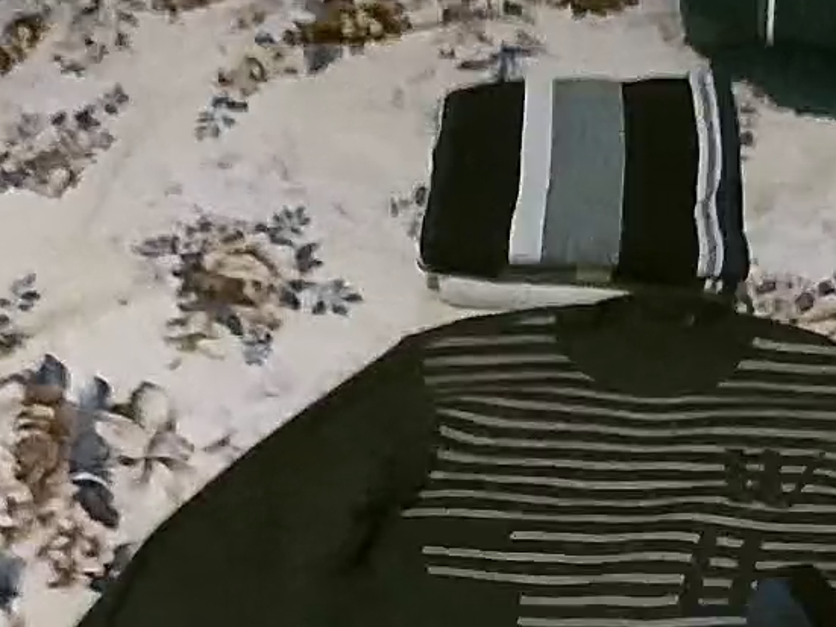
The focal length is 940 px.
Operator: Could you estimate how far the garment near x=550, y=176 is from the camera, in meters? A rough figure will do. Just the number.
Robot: 0.88
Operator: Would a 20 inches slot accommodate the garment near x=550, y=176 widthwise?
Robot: yes
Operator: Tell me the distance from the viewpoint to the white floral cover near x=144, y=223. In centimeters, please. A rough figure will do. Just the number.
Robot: 103
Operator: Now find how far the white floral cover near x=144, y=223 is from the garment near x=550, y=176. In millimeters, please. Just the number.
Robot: 449
